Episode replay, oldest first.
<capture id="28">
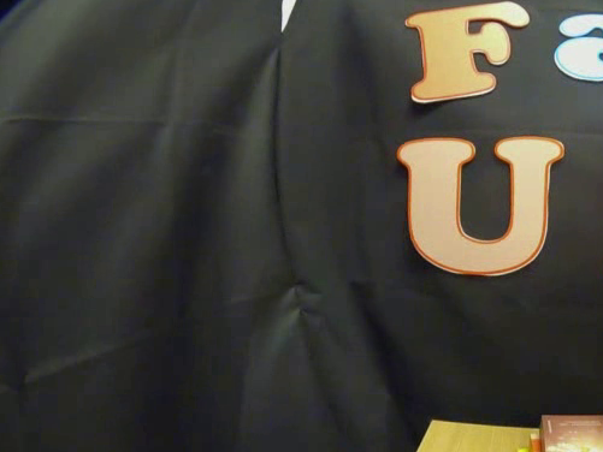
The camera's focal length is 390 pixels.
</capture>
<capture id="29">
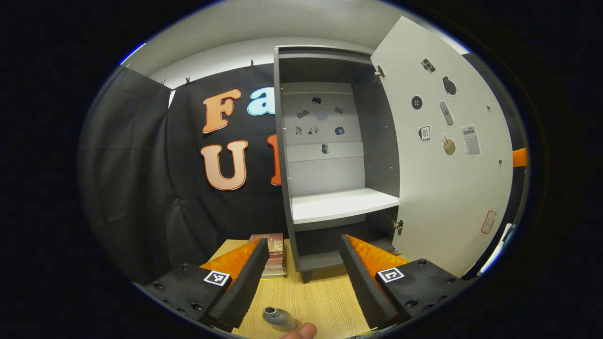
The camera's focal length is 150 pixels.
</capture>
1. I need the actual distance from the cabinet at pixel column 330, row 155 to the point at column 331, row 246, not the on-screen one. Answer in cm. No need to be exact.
47 centimetres.
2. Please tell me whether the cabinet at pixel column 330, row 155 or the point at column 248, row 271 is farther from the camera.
The cabinet at pixel column 330, row 155.
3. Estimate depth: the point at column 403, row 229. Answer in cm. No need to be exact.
40 centimetres.
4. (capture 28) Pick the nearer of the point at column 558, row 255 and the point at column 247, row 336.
The point at column 558, row 255.
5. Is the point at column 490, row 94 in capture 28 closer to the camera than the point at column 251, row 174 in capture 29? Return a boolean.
True
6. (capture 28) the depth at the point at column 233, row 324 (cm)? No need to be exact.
80 centimetres.
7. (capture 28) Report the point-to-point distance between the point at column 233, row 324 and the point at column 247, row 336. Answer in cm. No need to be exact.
4 centimetres.
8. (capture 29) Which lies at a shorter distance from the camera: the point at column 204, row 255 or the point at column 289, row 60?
The point at column 289, row 60.
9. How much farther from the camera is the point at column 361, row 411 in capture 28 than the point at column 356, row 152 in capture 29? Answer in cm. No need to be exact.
13 centimetres.
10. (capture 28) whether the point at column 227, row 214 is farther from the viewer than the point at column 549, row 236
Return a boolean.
True
